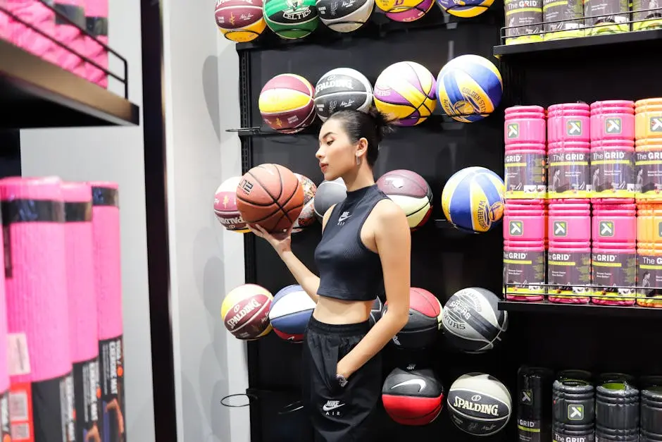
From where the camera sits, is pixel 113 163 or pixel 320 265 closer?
pixel 320 265

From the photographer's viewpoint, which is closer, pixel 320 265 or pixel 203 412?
pixel 320 265

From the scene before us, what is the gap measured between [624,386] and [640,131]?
110cm

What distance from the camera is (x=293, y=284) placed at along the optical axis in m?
3.56

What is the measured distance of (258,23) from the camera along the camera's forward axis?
3.16m

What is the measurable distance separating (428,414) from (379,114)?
4.64 feet

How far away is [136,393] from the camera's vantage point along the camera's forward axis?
9.33 feet

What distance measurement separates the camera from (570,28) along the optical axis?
249 cm

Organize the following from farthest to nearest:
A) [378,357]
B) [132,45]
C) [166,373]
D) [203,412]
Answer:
[203,412], [132,45], [378,357], [166,373]

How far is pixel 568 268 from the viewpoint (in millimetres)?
2461

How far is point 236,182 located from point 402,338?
1.16 meters

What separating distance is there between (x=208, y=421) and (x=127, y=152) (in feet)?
5.33

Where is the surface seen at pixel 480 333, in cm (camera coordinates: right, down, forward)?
(69, 51, 271)

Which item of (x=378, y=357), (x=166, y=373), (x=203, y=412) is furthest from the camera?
(x=203, y=412)

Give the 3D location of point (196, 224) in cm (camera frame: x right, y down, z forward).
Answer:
(-76, 2, 334)

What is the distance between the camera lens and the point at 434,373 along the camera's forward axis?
286 cm

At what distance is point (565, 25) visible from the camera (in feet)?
8.20

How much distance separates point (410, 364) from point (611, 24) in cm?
176

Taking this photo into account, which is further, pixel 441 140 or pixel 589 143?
pixel 441 140

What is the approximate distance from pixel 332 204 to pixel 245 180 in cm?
52

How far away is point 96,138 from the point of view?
285cm

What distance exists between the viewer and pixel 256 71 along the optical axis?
358cm

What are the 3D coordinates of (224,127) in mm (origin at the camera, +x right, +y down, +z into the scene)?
(-659, -579, 3648)
